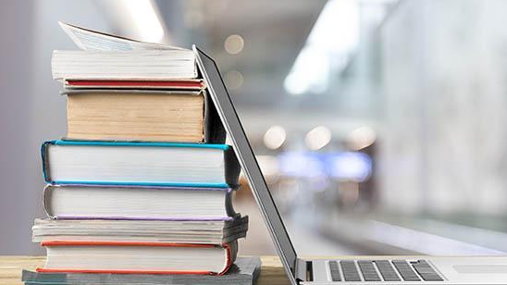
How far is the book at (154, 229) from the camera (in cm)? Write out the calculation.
Edges: (32, 232), (247, 229)
Actual span ~ 26.1 cm
Span in pixels = sqrt((247 - 32)**2 + (232 - 229)**2) = 215 px
Focal length ~ 660 px
Distance = focal length * actual span / span in pixels = 660 * 26.1 / 215 = 80.1 cm
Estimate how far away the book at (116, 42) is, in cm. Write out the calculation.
Edges: (58, 22), (189, 50)
Actual span ~ 17.1 cm
Span in pixels = sqrt((189 - 58)**2 + (50 - 22)**2) = 134 px
Distance = focal length * actual span / span in pixels = 660 * 17.1 / 134 = 84.2 cm
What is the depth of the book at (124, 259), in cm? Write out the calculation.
Edges: (45, 258), (236, 257)
Actual span ~ 23.3 cm
Span in pixels = sqrt((236 - 45)**2 + (258 - 257)**2) = 191 px
Distance = focal length * actual span / span in pixels = 660 * 23.3 / 191 = 80.5 cm
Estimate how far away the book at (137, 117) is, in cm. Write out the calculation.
Edges: (66, 118), (220, 118)
Actual span ~ 19.2 cm
Span in pixels = 220 - 66 = 154 px
Distance = focal length * actual span / span in pixels = 660 * 19.2 / 154 = 82.3 cm
